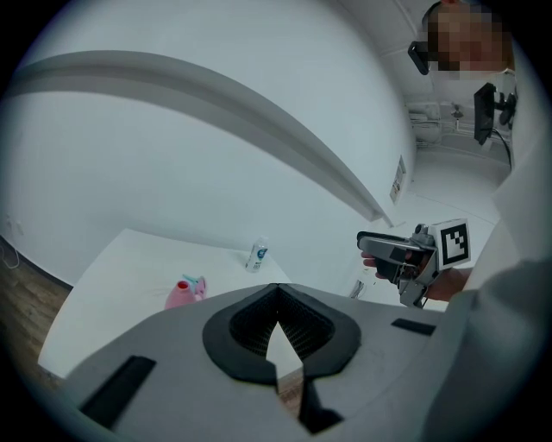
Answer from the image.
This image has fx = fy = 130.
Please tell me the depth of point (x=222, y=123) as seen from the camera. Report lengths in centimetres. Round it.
About 50 cm from the camera.

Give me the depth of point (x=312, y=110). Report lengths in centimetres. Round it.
51 cm or so.

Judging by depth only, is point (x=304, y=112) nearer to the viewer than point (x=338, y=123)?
yep

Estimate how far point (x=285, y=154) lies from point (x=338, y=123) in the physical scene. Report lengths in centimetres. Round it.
Looks like 37 cm.

